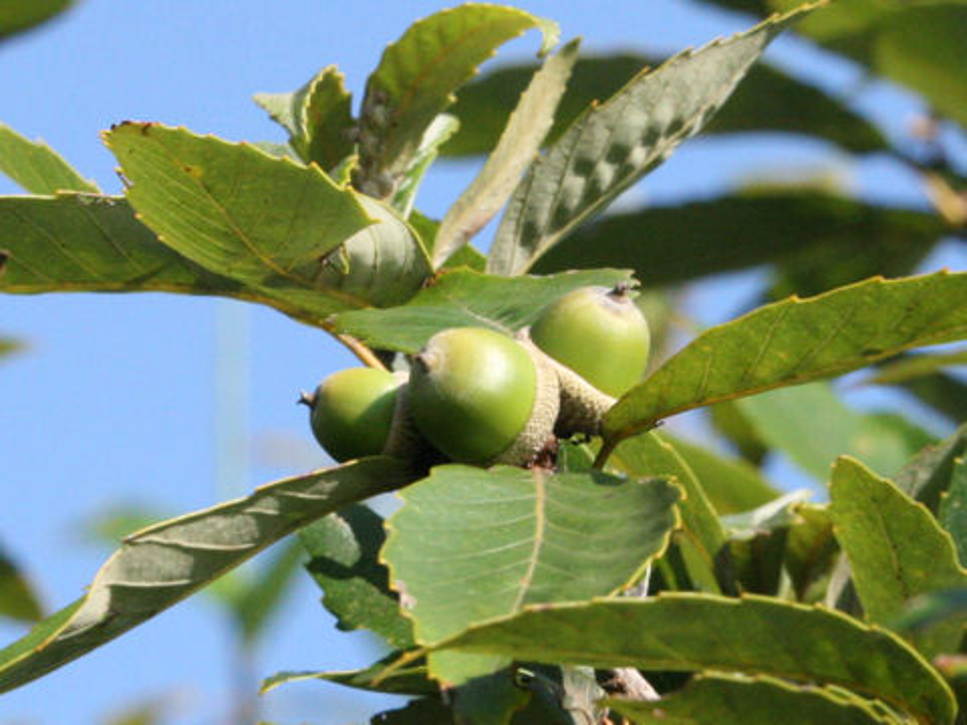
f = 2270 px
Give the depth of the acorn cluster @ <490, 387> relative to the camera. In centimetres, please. Estimated at 30.5 cm.
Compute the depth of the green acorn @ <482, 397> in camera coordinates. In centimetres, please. Maybe 30.5 cm.
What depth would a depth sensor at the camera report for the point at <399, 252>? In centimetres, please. Somewhere near 33.6 cm.
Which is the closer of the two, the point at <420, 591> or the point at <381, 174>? Pretty sure it's the point at <420, 591>.
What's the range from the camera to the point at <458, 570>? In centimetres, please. 28.1 cm from the camera.
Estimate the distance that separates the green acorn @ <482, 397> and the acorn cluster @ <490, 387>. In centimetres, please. It comes to 0.2 cm.
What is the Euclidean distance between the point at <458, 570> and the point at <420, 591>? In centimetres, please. Approximately 0.8 cm.
